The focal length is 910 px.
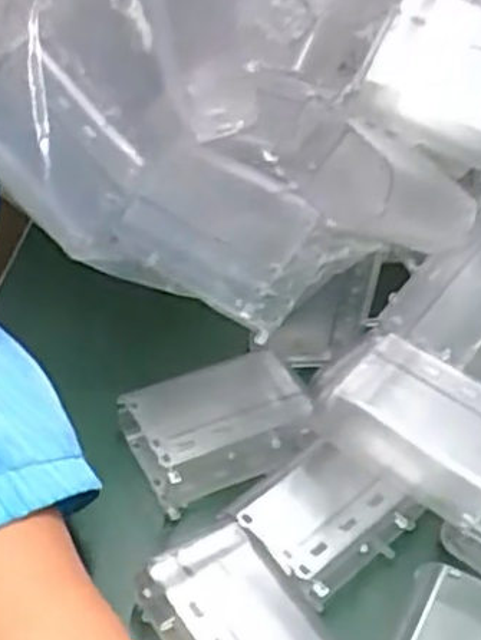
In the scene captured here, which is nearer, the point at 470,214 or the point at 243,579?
the point at 243,579

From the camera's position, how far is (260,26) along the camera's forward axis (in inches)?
12.14

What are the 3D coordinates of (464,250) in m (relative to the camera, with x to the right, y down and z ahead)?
(0.070, -0.020, 0.296)

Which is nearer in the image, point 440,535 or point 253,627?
point 253,627

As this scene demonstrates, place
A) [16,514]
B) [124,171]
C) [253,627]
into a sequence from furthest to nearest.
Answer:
[124,171] → [253,627] → [16,514]

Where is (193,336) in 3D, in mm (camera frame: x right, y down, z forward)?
(-16, 6, 305)

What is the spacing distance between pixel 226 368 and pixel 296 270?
0.039 metres

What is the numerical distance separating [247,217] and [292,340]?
2.90 inches

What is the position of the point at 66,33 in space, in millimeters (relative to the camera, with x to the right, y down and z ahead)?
(-55, -88, 302)

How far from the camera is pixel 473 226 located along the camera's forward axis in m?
0.293

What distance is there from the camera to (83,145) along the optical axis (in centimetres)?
29.0

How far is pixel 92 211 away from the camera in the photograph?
0.292 metres

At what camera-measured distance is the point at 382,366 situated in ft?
0.910

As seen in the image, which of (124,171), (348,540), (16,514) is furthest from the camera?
(124,171)

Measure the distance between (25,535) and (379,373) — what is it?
123 millimetres

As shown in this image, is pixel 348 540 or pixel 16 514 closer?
pixel 16 514

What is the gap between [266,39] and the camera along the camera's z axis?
30.9cm

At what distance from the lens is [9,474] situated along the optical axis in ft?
0.685

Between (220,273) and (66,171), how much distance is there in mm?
63

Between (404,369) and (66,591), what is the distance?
0.426 ft

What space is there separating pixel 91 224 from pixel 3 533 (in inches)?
4.89

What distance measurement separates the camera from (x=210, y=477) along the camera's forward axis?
0.946ft

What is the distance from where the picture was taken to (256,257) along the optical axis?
0.269 m
